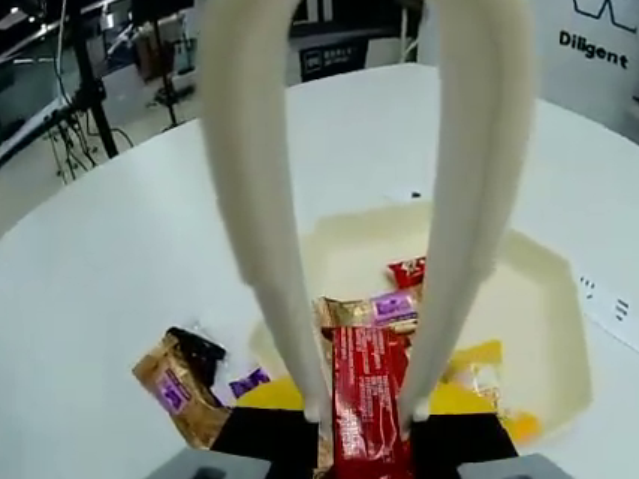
[request] Which object has the greater depth, the gold-and-purple wrapped snack at (368, 310) or the red foil-wrapped snack bar at (368, 427)?
[reply] the gold-and-purple wrapped snack
[request] How far away from the viewer does the brown-and-purple packet at (180, 388) sit?
[reply] approx. 163 mm
[request] Which one is closer up, pixel (177, 322) or pixel (540, 20)?
[reply] pixel (177, 322)
[request] Tell me how far into the scene pixel (508, 385) sits, measured from the camera.
[reply] approx. 150 mm
[request] Next, the distance between the red foil-wrapped snack bar at (368, 427) and the brown-and-purple packet at (180, 388).
[reply] approx. 124 mm
[request] From where this photo was taken, how far away is pixel (156, 219)?
[reply] approx. 326 mm
[request] Need to know how much deeper pixel (184, 53) is than pixel (198, 214).
[reply] approx. 3144 mm
